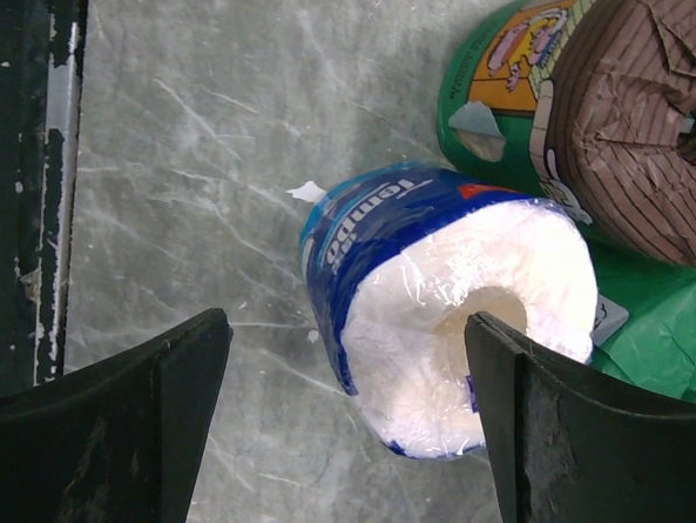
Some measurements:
How far is it from the surface at (491, 403) over to the surface at (99, 68) (centimetres)? Answer: Best guess: 22.0 centimeters.
farther from camera: the surface at (608, 12) or the surface at (99, 68)? Answer: Looks like the surface at (99, 68).
Of the two, the surface at (686, 384) and the surface at (13, 309), which is closest to the camera? Answer: The surface at (686, 384), by the look of it.
For the log: distance between the surface at (451, 168) and the surface at (608, 12) (centimetres)? Answer: I'd say 12.4 centimeters.
Which of the two, the surface at (308, 168) or the surface at (491, 403), is further from the camera? Answer: That's the surface at (308, 168).
Need depth of the surface at (451, 168) from the camera. Use centimetres. Answer: Looks like 26.5 centimeters.
